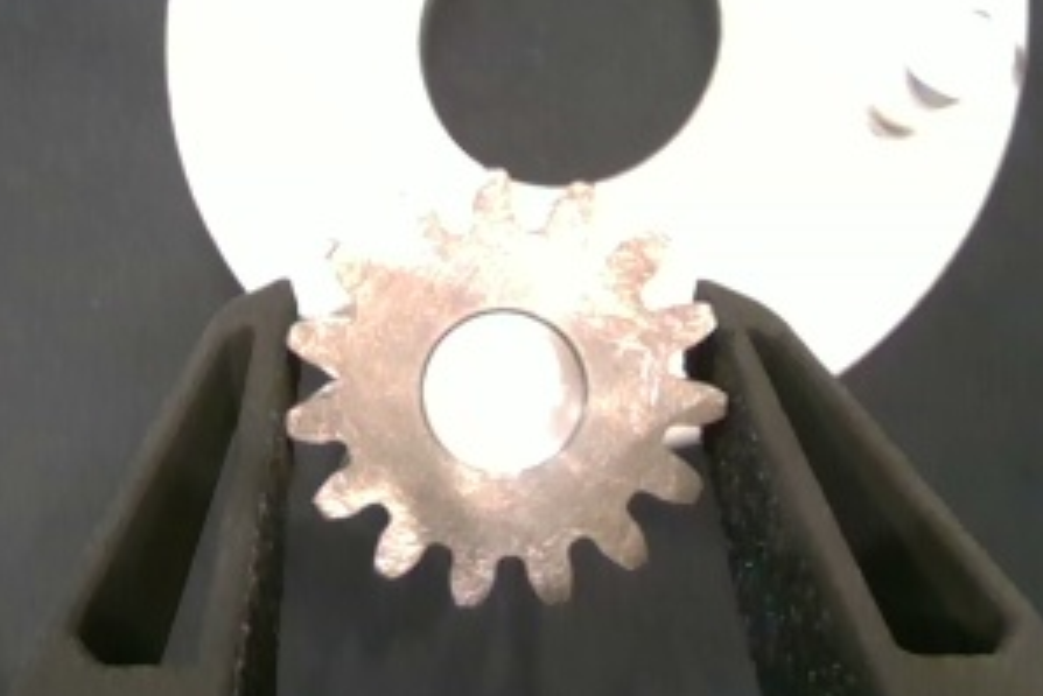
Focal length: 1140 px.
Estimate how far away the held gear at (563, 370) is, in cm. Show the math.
True size ~ 4.0 cm
Opposite edges: (318, 493), (697, 304)
Size in pixels = sqrt((697 - 318)**2 + (493 - 304)**2) = 424 px
Distance = focal length * true size / size in pixels = 1140 * 4.0 / 424 = 10.8 cm
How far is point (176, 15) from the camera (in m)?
0.196
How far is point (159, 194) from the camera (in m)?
0.206
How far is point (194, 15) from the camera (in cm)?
19.5
